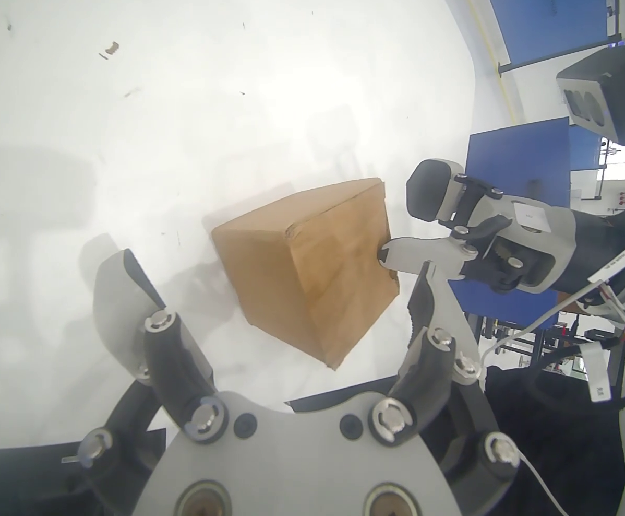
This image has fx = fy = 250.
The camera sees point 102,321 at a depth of 2.8in.
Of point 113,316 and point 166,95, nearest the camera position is point 113,316.
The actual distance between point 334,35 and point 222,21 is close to 4.6in.
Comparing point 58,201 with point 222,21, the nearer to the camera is point 58,201.
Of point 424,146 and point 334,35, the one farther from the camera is point 424,146.
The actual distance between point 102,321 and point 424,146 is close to 15.9in.
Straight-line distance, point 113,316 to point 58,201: 3.3in.
